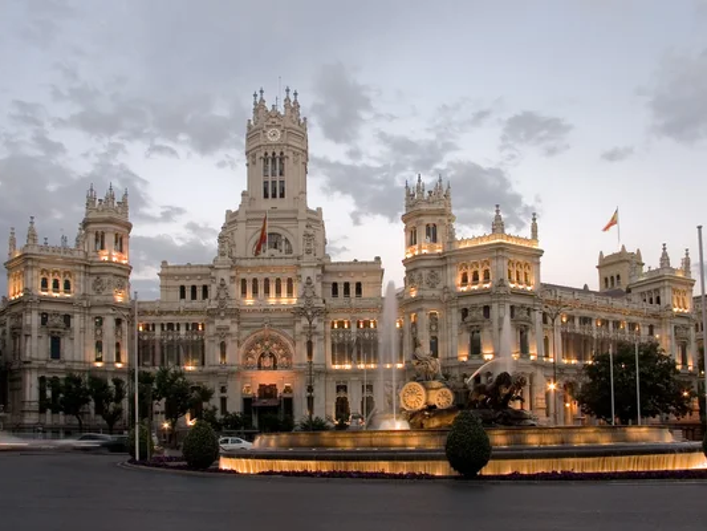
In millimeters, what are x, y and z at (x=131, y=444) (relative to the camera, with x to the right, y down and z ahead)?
(-13721, 11056, 63441)

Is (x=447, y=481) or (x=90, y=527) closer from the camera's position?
(x=90, y=527)

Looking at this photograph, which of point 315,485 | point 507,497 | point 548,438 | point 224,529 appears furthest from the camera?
point 548,438

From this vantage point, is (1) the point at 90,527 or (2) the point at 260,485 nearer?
(1) the point at 90,527

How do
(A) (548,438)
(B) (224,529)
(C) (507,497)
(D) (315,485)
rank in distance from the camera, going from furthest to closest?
(A) (548,438) → (D) (315,485) → (C) (507,497) → (B) (224,529)

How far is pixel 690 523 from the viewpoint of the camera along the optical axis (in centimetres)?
2573

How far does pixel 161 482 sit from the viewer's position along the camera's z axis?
41359mm

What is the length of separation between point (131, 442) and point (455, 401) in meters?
21.2

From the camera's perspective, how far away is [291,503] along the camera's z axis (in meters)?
31.2

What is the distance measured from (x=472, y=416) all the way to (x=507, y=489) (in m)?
3.96

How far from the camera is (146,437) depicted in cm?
5866

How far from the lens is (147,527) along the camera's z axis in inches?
1002

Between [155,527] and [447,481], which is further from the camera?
[447,481]

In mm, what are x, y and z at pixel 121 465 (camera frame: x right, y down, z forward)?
(-12601, 10842, 55600)

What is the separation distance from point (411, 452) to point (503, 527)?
18063mm

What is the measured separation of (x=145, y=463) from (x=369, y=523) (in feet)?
99.0

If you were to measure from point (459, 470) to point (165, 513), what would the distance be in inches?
547

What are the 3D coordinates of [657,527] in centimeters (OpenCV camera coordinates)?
(740, 638, 2497)

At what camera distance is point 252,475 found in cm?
4308

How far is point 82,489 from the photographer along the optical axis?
127 ft

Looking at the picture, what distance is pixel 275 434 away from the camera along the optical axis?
53.2 metres

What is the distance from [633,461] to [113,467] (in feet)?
90.8

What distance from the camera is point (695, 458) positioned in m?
43.9
